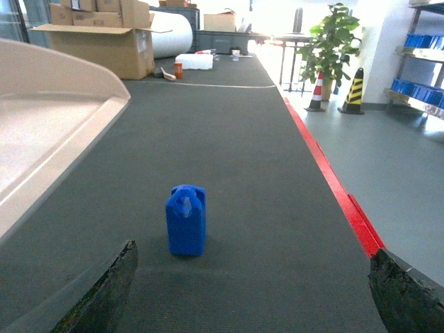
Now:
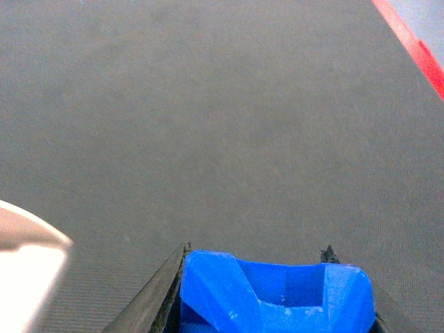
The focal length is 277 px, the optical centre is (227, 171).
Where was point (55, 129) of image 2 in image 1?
[93, 167]
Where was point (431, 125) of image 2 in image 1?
[310, 178]
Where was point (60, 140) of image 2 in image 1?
[96, 172]
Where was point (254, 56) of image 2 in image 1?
[217, 143]
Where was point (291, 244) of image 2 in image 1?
[222, 217]
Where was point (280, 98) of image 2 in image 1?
[229, 162]
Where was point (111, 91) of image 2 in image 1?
[128, 153]
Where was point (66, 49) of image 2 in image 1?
hidden
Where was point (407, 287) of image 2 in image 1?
[277, 234]
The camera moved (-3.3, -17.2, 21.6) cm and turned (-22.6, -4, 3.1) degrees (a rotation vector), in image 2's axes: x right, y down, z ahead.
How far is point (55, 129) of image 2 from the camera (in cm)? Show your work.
In image 1: (93, 167)
Lens distortion: small
Corrected for the turn = (93, 167) rotated by (22.6, 4, -3.1) degrees = (103, 61)
Shift in y = 61 - 129 = -68 px
Pixels from centre = 61 - 171 = -110 px
Depth = (focal length · move down - pixels from centre · move ahead) / shift = (277 · (-17.2) - (-110) · 21.6) / (-68) = (-4764.4 - (-2376)) / (-68) = -2388.4 / (-68) = 35.1 cm
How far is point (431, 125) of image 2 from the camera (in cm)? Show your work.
In image 1: (310, 178)
Lens distortion: small
Corrected for the turn = (310, 178) rotated by (22.6, 4, -3.1) degrees = (336, 57)
Shift in x = 336 - 431 = -95 px
Pixels from centre = 336 - 227 = 109 px
Depth = (focal length · move right - pixels from centre · move ahead) / shift = (277 · (-3.3) - 109 · 21.6) / (-95) = (-914.1 - 2354.4) / (-95) = -3268.5 / (-95) = 34.4 cm
